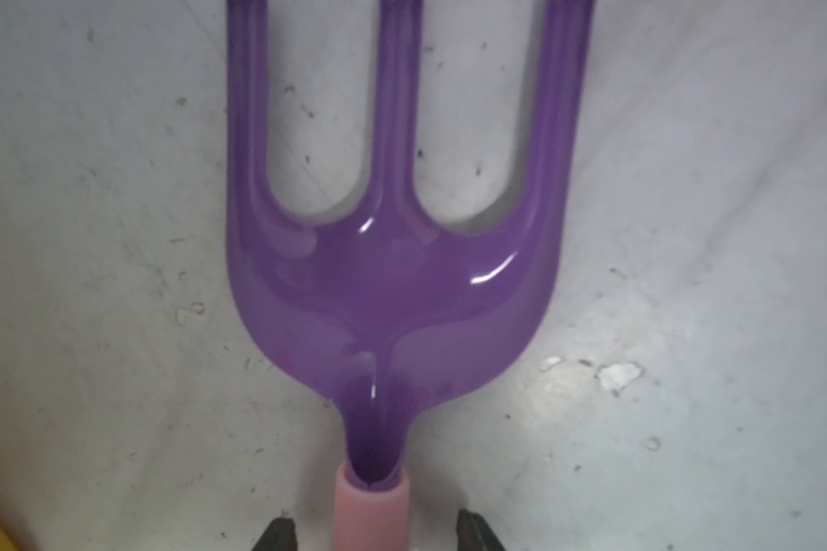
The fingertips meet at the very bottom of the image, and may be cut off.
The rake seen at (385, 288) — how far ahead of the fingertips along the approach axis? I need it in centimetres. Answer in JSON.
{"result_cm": 0.8}

